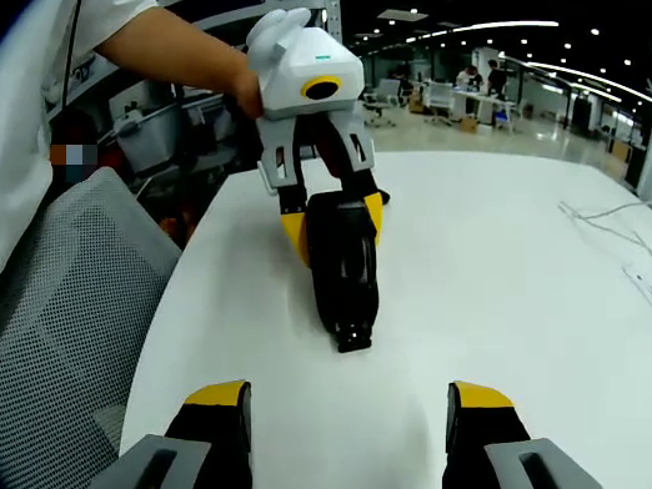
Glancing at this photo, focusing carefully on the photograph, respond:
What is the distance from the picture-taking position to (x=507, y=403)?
63mm

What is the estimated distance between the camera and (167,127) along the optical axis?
1.039 metres

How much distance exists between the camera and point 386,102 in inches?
169.28

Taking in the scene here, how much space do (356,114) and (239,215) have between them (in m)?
0.237

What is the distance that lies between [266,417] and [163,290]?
0.226 meters

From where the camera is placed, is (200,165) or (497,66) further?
(497,66)

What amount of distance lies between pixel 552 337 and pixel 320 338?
0.629 ft

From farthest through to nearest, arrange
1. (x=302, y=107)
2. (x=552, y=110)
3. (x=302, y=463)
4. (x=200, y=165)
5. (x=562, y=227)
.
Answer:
1. (x=552, y=110)
2. (x=200, y=165)
3. (x=562, y=227)
4. (x=302, y=107)
5. (x=302, y=463)

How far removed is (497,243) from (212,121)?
125.0 centimetres

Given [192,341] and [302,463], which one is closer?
[302,463]

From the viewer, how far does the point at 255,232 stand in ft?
1.093

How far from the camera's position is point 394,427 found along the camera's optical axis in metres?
0.128

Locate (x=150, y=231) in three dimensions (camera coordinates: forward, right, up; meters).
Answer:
(0.292, -0.231, 0.019)

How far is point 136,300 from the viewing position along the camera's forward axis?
242 mm

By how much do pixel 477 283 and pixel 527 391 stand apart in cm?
11.1

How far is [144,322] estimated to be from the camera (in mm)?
243

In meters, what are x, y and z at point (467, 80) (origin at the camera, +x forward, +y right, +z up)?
(3.669, 2.516, 3.076)

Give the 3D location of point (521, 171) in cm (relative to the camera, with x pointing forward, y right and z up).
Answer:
(42.0, 39.6, 15.6)

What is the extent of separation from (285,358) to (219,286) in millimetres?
118

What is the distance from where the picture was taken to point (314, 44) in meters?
0.144

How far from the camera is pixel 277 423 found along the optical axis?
138 mm

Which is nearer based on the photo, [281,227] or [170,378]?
[170,378]

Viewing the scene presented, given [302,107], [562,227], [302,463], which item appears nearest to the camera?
[302,463]
